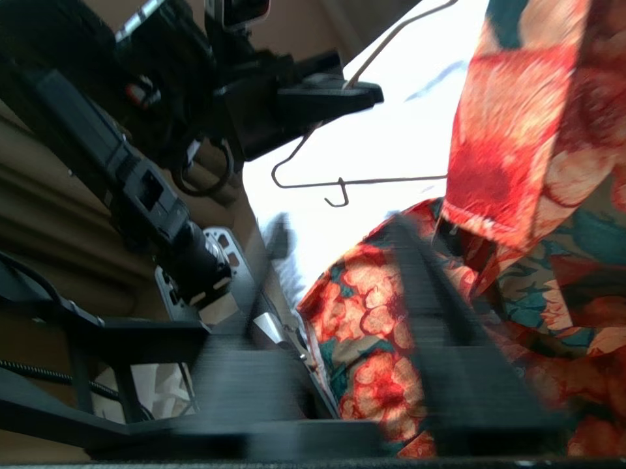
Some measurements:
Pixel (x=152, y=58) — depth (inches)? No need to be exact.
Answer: 14 inches, roughly.
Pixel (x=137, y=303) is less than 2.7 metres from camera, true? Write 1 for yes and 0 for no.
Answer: 1
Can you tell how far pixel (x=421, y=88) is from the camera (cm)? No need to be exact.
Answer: 67 centimetres or so.
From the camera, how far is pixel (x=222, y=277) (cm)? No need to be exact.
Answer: Roughly 70 centimetres.
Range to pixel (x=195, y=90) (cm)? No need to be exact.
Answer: Somewhere near 37 centimetres.
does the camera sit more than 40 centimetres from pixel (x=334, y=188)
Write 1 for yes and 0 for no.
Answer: 1
